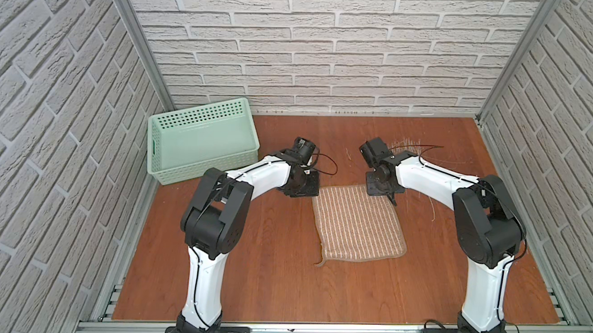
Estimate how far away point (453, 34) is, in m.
1.016
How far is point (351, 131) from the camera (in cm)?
119.0
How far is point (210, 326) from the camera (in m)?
0.649
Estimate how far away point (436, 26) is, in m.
0.998
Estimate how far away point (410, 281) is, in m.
0.851
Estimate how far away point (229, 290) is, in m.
0.836
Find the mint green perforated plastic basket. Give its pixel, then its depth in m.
(178, 144), 1.158 m
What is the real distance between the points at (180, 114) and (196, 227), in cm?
69.0
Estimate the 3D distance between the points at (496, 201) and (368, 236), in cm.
42.2
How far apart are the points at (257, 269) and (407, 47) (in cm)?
81.3
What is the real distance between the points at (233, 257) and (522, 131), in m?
0.973
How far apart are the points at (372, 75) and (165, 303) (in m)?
0.924
